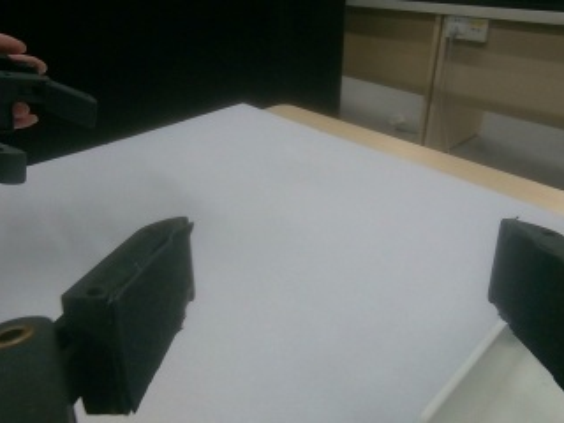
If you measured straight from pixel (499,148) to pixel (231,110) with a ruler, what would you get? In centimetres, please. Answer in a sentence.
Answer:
A straight line from pixel (499,148) to pixel (231,110) would be 185.4 centimetres long.
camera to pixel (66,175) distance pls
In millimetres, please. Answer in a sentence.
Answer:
The depth of pixel (66,175) is 489 millimetres.
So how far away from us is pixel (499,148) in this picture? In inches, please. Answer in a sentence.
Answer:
Pixel (499,148) has a depth from the camera of 79.0 inches.
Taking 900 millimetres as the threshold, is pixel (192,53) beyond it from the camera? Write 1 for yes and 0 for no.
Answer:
1
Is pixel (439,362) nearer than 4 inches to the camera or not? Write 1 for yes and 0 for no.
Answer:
0
